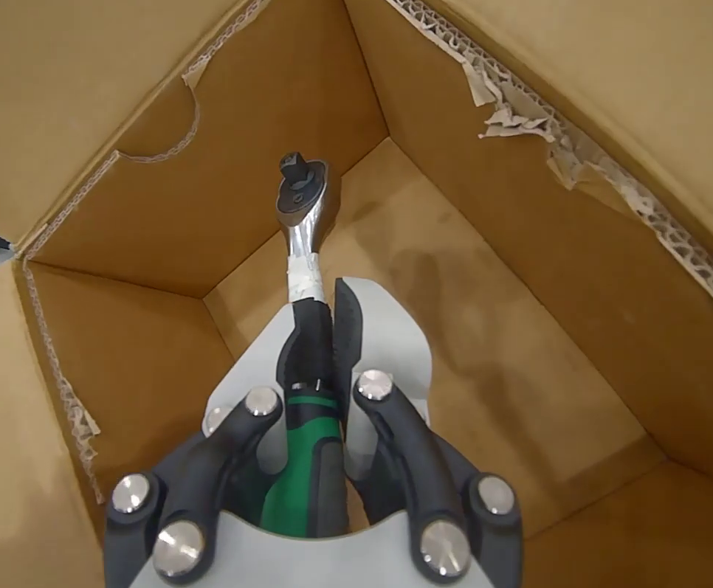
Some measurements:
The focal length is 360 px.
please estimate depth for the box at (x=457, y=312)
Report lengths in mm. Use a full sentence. Measured from the camera, the box at (x=457, y=312) is 259 mm away.
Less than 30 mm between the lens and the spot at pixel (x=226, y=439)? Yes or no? No.
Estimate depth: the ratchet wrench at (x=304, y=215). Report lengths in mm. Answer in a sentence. The distance between the camera and the ratchet wrench at (x=304, y=215) comes out to 135 mm.
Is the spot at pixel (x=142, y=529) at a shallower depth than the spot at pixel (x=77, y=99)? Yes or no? Yes.
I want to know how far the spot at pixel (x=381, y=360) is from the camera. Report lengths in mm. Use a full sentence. From the viewpoint of this photo, the spot at pixel (x=381, y=360) is 92 mm away.
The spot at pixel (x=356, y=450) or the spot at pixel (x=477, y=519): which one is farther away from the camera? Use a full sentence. As for the spot at pixel (x=356, y=450) and the spot at pixel (x=477, y=519), the farther away is the spot at pixel (x=356, y=450).
